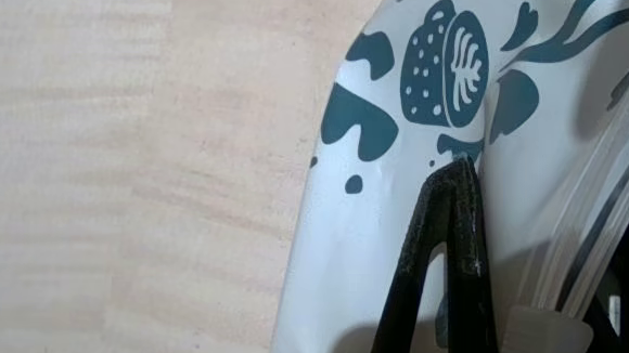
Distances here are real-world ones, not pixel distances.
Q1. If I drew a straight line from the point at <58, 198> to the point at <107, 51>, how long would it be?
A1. The straight-line distance between the point at <58, 198> and the point at <107, 51> is 4.9 cm.

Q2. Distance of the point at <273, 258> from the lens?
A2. The point at <273, 258> appears at a camera distance of 21.1 cm.

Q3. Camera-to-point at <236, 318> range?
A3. The image puts the point at <236, 318> at a depth of 20.7 cm.

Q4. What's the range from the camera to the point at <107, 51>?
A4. The camera depth at the point at <107, 51> is 23.6 cm.

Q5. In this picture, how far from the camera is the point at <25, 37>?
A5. The point at <25, 37> appears at a camera distance of 24.0 cm.

